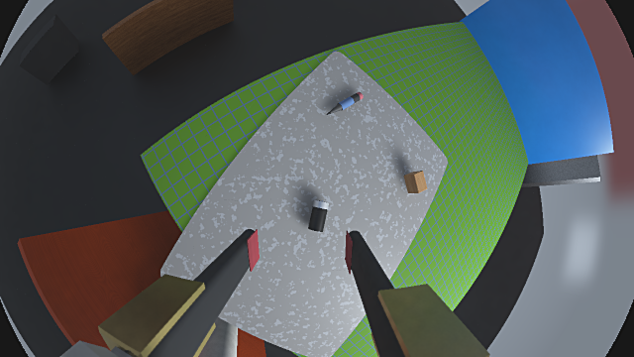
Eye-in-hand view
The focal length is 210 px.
**Tell me the along-axis distance from the gripper's tips to the block. Use a full sentence.**
Measured along the approach axis, the fingertips are short of the block by 25.8 cm.

**Which way to the battery from the tool tip, left or right? Use a full sentence.**
The battery is positioned to the gripper's right.

**Give the horizontal offset in the image from the fingertips to the marker. Use a full sentence.**
The left/right displacement of the marker relative to the tool tip is 6.7 cm to the right.

**Side of the block with respect to the end effector: left or right? Use a full sentence.**
To bring the tool in line with the block, nudge it right.

**The marker: how far in front of the fingers, along the direction the hand points? Use a full sentence.**
Moving straight along its axis, the tool tip reaches the level of the marker after 25.4 cm.

